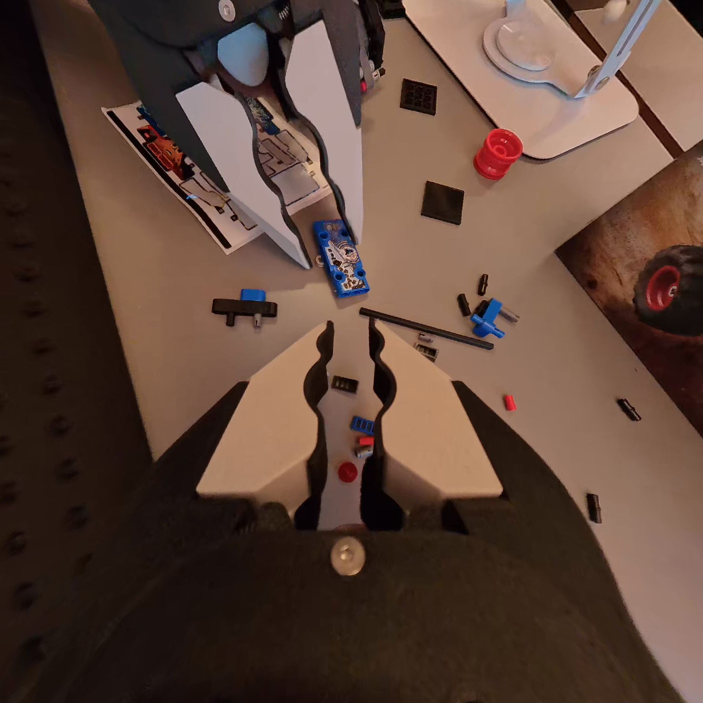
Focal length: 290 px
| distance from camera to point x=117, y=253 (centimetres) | 18.7 |
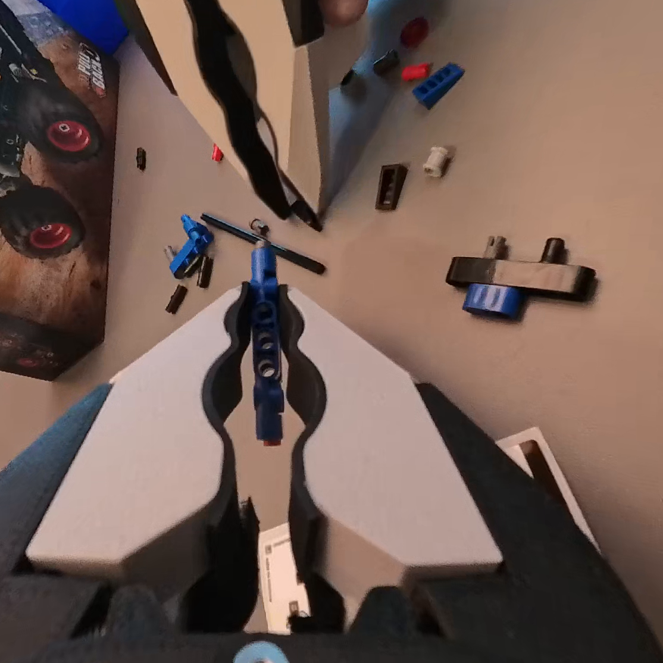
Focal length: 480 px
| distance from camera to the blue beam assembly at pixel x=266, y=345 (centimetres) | 13.4 |
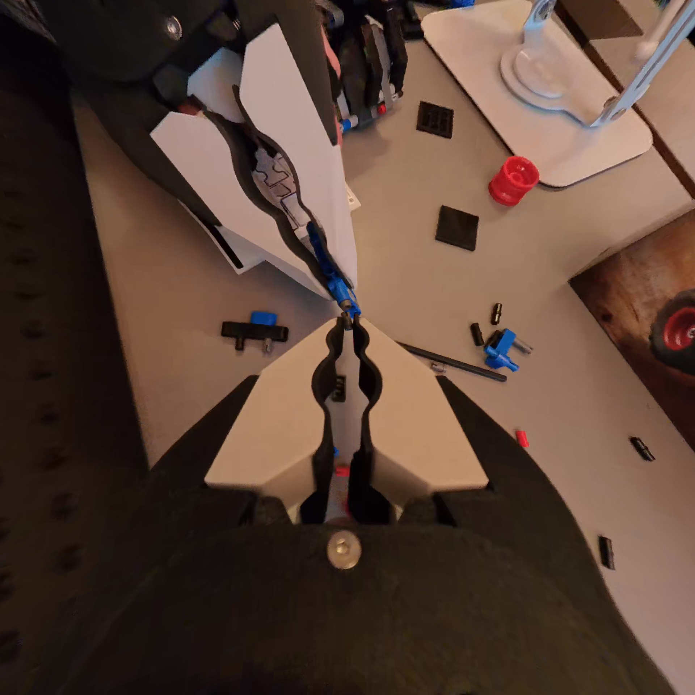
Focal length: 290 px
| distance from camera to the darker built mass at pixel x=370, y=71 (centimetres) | 19.2 |
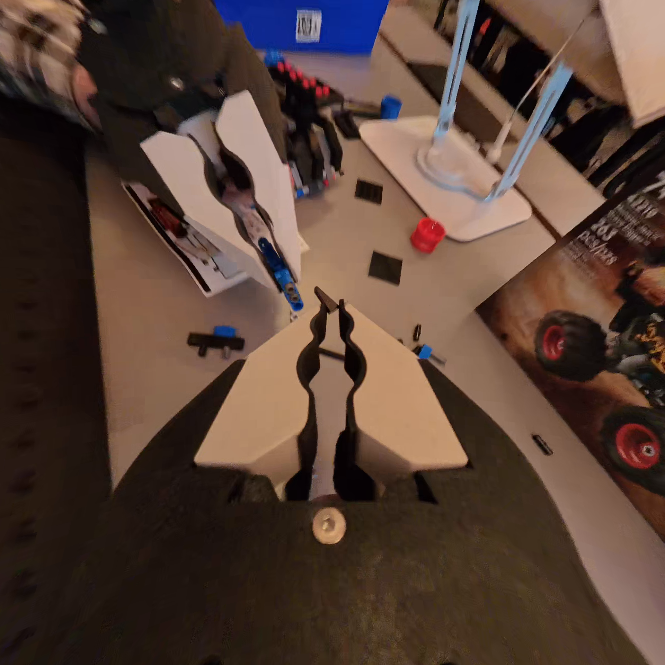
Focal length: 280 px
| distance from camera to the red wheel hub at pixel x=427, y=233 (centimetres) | 29.6 |
